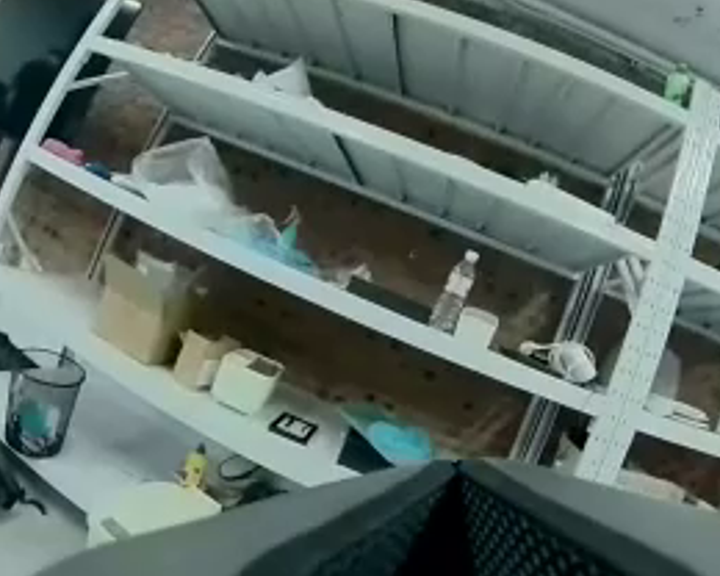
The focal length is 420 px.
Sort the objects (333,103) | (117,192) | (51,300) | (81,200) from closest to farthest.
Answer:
(117,192), (51,300), (333,103), (81,200)

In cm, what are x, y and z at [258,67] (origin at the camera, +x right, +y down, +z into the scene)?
(-47.3, -95.8, 170.9)

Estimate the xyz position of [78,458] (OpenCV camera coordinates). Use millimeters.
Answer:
(-888, 536, 1196)

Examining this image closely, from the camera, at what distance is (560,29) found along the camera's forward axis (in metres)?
1.48

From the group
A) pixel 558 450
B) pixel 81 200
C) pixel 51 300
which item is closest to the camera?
pixel 51 300

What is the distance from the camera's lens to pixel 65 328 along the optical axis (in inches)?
43.50

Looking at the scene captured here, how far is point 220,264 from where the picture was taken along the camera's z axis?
1707 millimetres

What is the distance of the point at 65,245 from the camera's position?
6.049 feet

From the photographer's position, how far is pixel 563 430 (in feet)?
4.70

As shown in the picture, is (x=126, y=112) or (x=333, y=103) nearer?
(x=333, y=103)

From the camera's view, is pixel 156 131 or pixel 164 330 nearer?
pixel 164 330

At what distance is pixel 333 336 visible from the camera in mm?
1619

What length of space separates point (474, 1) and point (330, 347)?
5.422 feet

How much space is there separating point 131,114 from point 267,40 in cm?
78.3

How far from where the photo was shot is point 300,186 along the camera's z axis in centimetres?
167.5

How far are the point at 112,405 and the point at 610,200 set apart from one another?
6.992ft

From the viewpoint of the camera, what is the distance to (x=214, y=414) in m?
1.06

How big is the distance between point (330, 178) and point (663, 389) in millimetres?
1440

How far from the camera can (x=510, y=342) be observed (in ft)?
4.98

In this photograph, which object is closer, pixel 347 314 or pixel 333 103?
pixel 347 314

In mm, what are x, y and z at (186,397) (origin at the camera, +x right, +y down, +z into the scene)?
(-455, 287, 1079)

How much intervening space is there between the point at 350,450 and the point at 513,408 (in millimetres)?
752

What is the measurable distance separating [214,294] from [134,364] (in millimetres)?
613
